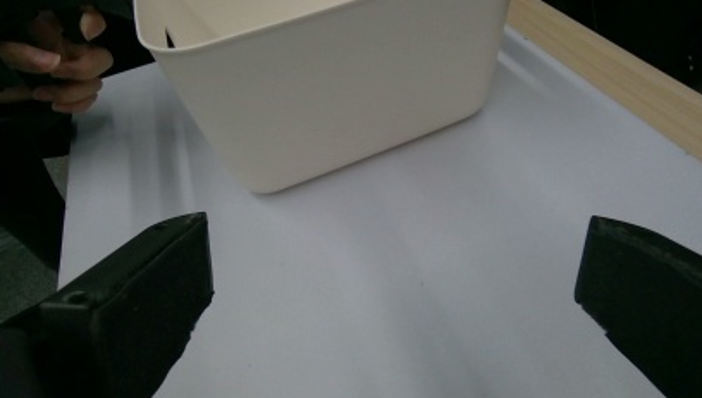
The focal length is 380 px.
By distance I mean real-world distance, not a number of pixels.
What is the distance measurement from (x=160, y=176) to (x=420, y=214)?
0.811ft

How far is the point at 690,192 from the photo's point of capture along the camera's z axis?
0.28 metres

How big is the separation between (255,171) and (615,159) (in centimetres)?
29.3

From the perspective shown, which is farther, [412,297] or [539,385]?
[412,297]

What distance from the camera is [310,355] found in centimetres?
24.1

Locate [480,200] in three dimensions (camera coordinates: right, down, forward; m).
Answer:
(0.103, 0.001, 0.295)

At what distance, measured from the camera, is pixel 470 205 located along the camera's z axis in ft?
0.96

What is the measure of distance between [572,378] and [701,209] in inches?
6.66

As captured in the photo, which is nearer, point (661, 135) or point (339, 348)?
point (339, 348)

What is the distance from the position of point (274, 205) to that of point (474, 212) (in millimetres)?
163

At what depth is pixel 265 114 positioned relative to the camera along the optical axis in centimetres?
25.0

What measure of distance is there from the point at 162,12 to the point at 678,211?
0.42 metres

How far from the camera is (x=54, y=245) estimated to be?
0.48 metres

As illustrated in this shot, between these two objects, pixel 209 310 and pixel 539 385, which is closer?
pixel 539 385

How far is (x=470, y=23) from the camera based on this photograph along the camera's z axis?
0.848ft

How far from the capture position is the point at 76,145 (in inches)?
15.78

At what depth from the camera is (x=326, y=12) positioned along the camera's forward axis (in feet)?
0.69

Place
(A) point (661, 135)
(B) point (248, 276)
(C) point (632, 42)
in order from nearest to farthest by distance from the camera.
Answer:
(B) point (248, 276) → (A) point (661, 135) → (C) point (632, 42)

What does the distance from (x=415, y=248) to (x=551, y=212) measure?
10.8cm

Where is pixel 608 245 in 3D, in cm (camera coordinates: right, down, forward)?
(5.0, 0.9, 7.1)

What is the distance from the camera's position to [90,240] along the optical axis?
0.32 metres

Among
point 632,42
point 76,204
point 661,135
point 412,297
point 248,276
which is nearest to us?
point 412,297

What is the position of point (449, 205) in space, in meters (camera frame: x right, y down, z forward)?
(0.078, 0.005, 0.295)
